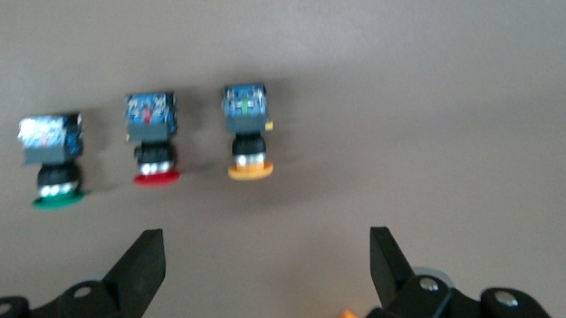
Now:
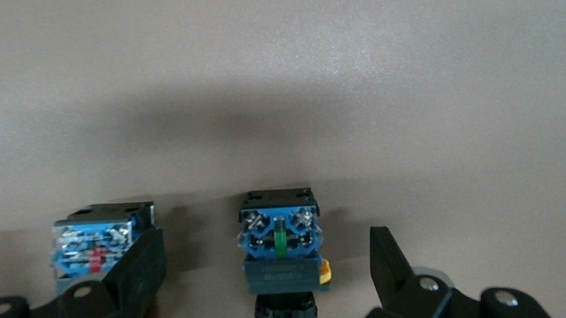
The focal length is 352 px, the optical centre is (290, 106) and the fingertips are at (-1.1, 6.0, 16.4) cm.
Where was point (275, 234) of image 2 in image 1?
[241, 103]
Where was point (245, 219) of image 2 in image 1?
[226, 93]
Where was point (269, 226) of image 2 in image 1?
[238, 97]
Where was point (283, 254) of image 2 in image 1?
[246, 113]
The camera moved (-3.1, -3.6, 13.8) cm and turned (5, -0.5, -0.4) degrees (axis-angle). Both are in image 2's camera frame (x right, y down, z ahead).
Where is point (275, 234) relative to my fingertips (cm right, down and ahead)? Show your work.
In image 1: (241, 103)
Lens distortion: small
Without the rotation = (241, 103) rotated by (-5, 0.5, 0.4) degrees = (244, 133)
Parallax in y = 133 - 234 = -101 px
Pixels from centre = 133 - 106 = 27 px
Depth = (focal length * move down - pixels from centre * move ahead) / parallax = (352 * (-3.6) - 27 * 13.8) / (-101) = (-1267.2 - 372.6) / (-101) = -1639.8 / (-101) = 16.2 cm
Right of the camera = (x - centre x) * depth / focal length = (275 - 290) * 16.2 / 352 = -0.7 cm
Down from the camera = (y - centre y) * depth / focal length = (234 - 106) * 16.2 / 352 = 5.9 cm
Offset = (right, down, depth) - fingertips = (-0.7, 5.9, 16.2) - (-1.1, 6.0, 16.4) = (0.4, -0.1, -0.2) cm
Between the fingers? yes
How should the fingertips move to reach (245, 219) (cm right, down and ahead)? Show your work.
In image 1: (226, 93)
Lens distortion: small
Without the rotation = (226, 93) rotated by (-5, 0.5, 0.4) degrees = (229, 123)
Parallax in y = 123 - 219 = -96 px
Pixels from centre = 123 - 106 = 17 px
Depth = (focal length * move down - pixels from centre * move ahead) / parallax = (352 * (-3.6) - 17 * 13.8) / (-96) = (-1267.2 - 234.6) / (-96) = -1501.8 / (-96) = 15.6 cm
Right of the camera = (x - centre x) * depth / focal length = (245 - 290) * 15.6 / 352 = -2.0 cm
Down from the camera = (y - centre y) * depth / focal length = (219 - 106) * 15.6 / 352 = 5.0 cm
Offset = (right, down, depth) - fingertips = (-2.0, 5.0, 15.6) - (-1.1, 6.0, 16.4) = (-0.9, -1.0, -0.8) cm
Between the fingers? maybe
